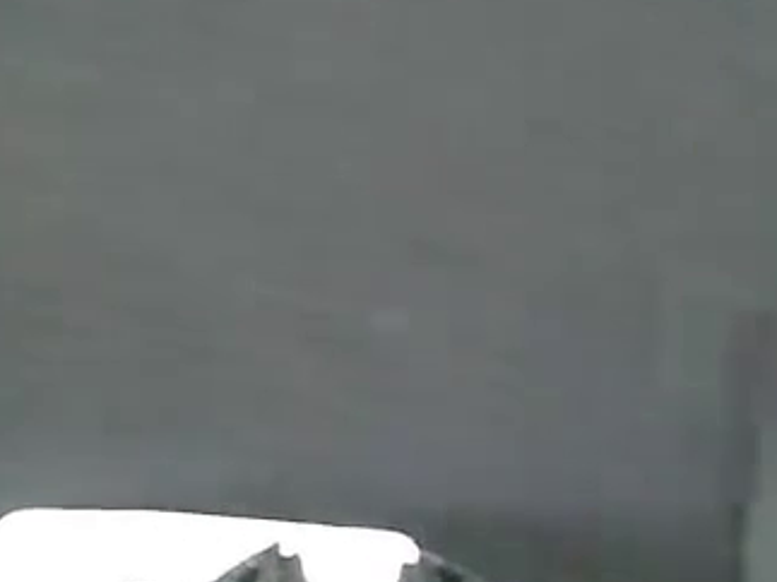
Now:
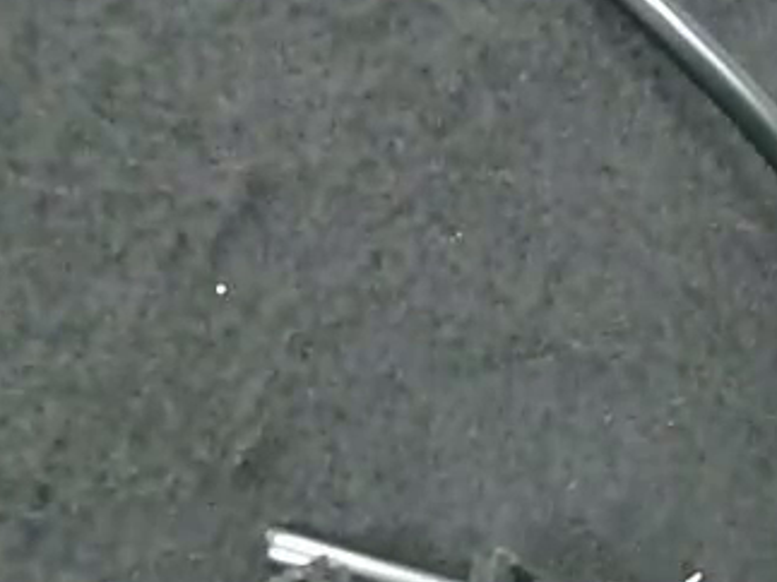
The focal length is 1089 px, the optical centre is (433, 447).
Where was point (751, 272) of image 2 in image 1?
out of view
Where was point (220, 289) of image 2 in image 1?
out of view
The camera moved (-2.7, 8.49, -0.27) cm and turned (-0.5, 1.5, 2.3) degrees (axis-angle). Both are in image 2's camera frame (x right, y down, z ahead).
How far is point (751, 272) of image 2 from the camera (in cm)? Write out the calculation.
Match in image 1: out of view, so can't triangulate
Estimated depth ≈ 14.9 cm
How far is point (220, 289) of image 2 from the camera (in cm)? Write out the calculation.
Match in image 1: out of view, so can't triangulate
Estimated depth ≈ 13.2 cm
